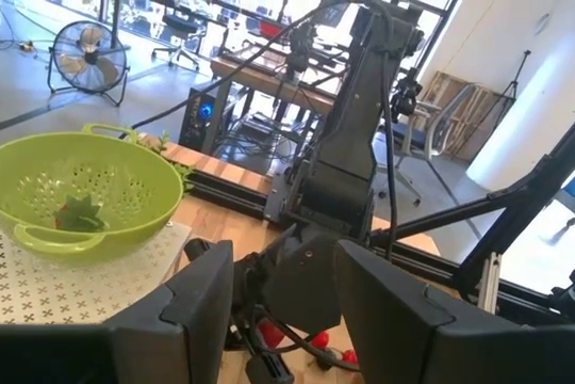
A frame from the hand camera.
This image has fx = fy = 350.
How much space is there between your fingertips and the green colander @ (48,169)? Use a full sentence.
The green colander sits 29.2 centimetres from the gripper's fingertips.
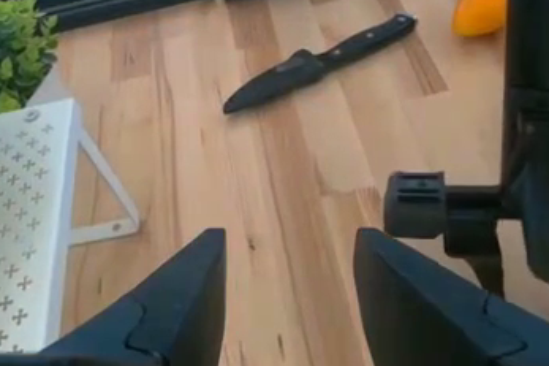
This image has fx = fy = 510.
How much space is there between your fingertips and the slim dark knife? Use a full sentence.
The slim dark knife sits 37.3 centimetres from the gripper's fingertips.
